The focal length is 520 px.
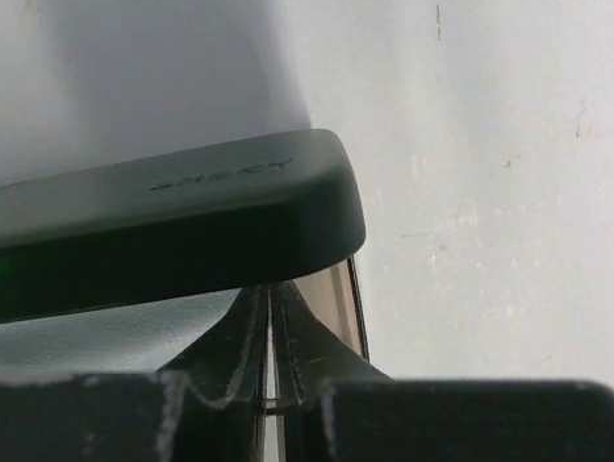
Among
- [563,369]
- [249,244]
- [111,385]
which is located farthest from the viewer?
[563,369]

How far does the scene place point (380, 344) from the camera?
16.6 centimetres

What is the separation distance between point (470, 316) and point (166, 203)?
0.115 metres

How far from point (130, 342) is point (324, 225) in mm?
114

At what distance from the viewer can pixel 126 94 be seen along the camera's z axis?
5.95 inches

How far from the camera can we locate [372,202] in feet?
0.514

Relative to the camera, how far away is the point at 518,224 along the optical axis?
15.7cm

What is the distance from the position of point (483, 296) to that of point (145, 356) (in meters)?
0.111

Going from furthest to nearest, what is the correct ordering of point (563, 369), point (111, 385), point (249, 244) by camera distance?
1. point (563, 369)
2. point (249, 244)
3. point (111, 385)

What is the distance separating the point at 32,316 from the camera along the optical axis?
0.263 ft

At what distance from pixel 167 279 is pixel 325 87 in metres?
0.090

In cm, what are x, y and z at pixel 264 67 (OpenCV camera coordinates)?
(-1.2, -4.7, 14.9)

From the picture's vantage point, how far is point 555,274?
0.525 feet

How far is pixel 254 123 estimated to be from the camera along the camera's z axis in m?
0.152

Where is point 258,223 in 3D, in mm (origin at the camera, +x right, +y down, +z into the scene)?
(-7, -1, 78)

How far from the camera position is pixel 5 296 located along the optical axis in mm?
79

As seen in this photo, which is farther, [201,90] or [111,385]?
[201,90]

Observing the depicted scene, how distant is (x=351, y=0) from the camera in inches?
5.70

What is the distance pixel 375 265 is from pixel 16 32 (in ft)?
0.426

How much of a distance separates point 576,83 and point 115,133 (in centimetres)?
13.5

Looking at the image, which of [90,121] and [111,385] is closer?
[111,385]

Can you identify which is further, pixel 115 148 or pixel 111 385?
pixel 115 148

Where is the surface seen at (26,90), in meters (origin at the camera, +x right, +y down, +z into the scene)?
(-0.086, -0.043, 0.151)
